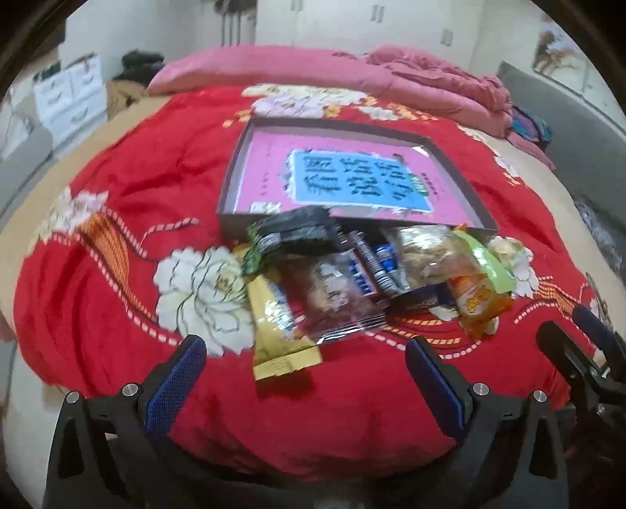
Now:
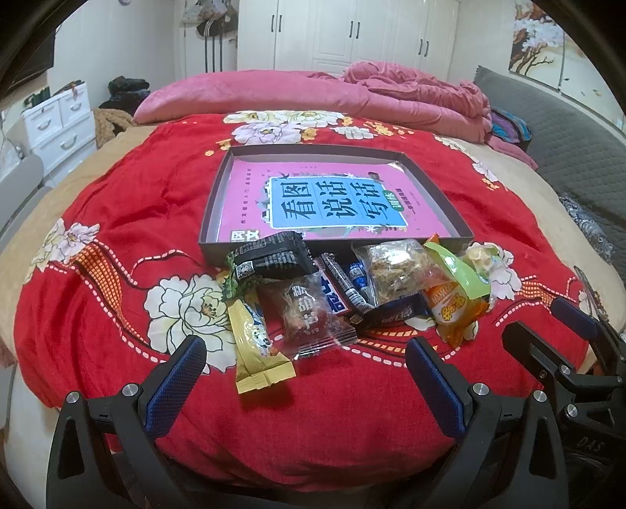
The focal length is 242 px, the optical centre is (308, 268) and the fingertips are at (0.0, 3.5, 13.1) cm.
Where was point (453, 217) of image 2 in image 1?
[478, 207]
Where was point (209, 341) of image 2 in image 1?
[224, 321]
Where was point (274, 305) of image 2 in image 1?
[298, 284]
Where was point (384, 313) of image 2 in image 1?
[410, 299]
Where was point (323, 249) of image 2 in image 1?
[352, 227]
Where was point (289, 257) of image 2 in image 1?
[319, 232]
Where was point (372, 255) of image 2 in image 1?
[402, 238]
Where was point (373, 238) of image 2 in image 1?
[399, 220]
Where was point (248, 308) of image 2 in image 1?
[271, 285]
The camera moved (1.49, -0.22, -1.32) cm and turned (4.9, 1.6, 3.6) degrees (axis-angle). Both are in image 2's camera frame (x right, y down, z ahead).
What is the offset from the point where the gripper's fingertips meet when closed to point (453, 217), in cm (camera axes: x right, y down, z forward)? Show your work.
In image 1: (478, 207)
Lens distortion: too large to triangulate
Estimated depth ≈ 27.6 cm
Right of the camera ≈ 19.3 cm
Down from the camera ≈ -6.9 cm
Offset = (right, down, depth) − fingertips = (19.3, -6.9, 27.6) − (0.0, 3.5, 13.1) = (19.3, -10.4, 14.5) cm
Is that point where the fingertips would close? no
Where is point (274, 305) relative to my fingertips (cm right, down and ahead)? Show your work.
In image 1: (298, 284)
Lens distortion: small
Corrected for the turn = (298, 284) rotated by (-4.9, -1.6, -3.6) degrees = (293, 306)
Parallax in x = 293 − 274 = 19 px
Pixels from centre = 293 − 308 = -15 px
Depth = (focal length × move right − pixels from centre × move ahead) / parallax = (242 × 1.49 − (-15) × (-1.32)) / 19 = (360.58 − 19.8) / 19 = 340.78 / 19 = 17.9 cm
Right of the camera = (x − centre x) × depth / focal length = (274 − 308) × 17.9 / 242 = -2.5 cm
Down from the camera = (y − centre y) × depth / focal length = (305 − 268) × 17.9 / 242 = 2.7 cm
Offset = (right, down, depth) − fingertips = (-2.5, 2.7, 17.9) − (0.0, 3.5, 13.1) = (-2.5, -0.8, 4.8) cm
Is that point where the fingertips would close? no
